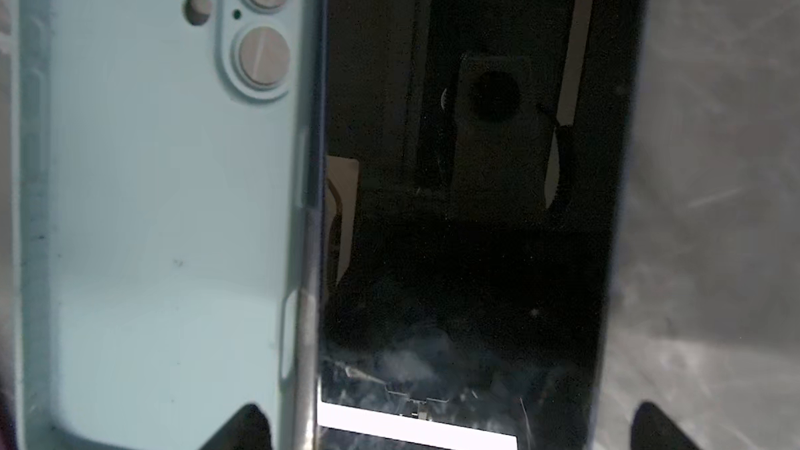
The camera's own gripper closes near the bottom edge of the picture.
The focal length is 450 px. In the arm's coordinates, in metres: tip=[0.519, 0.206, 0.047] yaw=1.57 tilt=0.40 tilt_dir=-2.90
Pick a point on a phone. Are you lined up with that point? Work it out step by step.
Phone: pixel (474, 200)
Going straight down, the gripper lands at: (444, 376)
Gap right in the image: about 0.007 m
Gap up in the image: about 0.043 m
Image right, in the arm's axes = (cos(yaw), sin(yaw)) = (cos(1.57), sin(1.57)) = (0.001, 1.000)
Image up, in the arm's axes = (-sin(yaw), cos(yaw)) = (-1.000, 0.001)
Move = gap right * image right + gap up * image up = 0.007 * (0.001, 1.000) + 0.043 * (-1.000, 0.001) = (-0.043, 0.007) m
Target = tip + move = (0.519, 0.206) + (-0.043, 0.007) = (0.476, 0.213) m
Distance to move = sqrt((-0.043)^2 + 0.007^2) = 0.044 m
Lined up (within 0.02 m)? 0.044 >= 0.02, so no
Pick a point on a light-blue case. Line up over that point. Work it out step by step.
Light-blue case: pixel (155, 200)
Going straight down, the gripper lands at: (444, 376)
Gap right in the image: about -0.079 m
Gap up in the image: about 0.042 m
Image right, in the arm's axes = (cos(yaw), sin(yaw)) = (cos(1.57), sin(1.57)) = (0.001, 1.000)
Image up, in the arm's axes = (-sin(yaw), cos(yaw)) = (-1.000, 0.001)
Move = gap right * image right + gap up * image up = -0.079 * (0.001, 1.000) + 0.042 * (-1.000, 0.001) = (-0.042, -0.079) m
Target = tip + move = (0.519, 0.206) + (-0.042, -0.079) = (0.477, 0.127) m
Distance to move = sqrt((-0.042)^2 + (-0.079)^2) = 0.089 m
Lined up before moving (within 0.02 m)? 0.089 >= 0.02, so no
